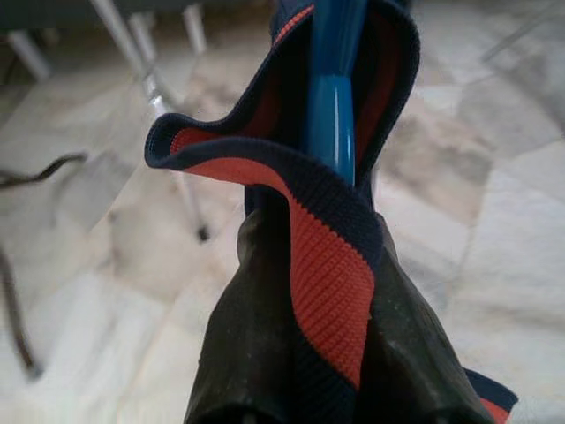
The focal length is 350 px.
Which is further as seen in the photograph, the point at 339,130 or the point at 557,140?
the point at 557,140

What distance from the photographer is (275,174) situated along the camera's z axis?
6.3 cm

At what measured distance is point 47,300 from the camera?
2.654 feet

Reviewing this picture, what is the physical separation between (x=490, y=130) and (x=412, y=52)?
111.5 cm

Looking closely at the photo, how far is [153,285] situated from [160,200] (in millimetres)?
228

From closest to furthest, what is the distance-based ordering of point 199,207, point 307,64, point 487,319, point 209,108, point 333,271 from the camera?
point 333,271, point 307,64, point 487,319, point 199,207, point 209,108

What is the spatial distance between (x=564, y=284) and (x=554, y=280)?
0.064ft

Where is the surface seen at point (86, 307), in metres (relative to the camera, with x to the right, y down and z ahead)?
(-0.442, 0.215, 0.793)

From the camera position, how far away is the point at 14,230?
901 millimetres

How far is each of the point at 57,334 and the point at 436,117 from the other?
1138 mm

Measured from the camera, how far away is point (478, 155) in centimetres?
96.0

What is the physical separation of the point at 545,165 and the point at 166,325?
3.381 ft

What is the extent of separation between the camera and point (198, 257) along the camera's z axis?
32.50 inches

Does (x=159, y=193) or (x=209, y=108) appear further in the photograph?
(x=209, y=108)

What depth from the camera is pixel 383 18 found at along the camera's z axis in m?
0.070

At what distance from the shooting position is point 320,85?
0.237ft

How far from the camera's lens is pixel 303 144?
77mm

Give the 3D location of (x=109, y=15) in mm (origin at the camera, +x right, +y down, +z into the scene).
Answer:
(-289, -331, 587)

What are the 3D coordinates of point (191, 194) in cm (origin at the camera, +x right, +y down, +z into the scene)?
(-20.8, -4.1, 80.8)

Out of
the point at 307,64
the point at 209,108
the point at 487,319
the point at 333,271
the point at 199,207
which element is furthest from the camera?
the point at 209,108

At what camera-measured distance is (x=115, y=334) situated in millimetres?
760

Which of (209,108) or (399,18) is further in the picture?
(209,108)

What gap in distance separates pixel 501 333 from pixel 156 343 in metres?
0.720
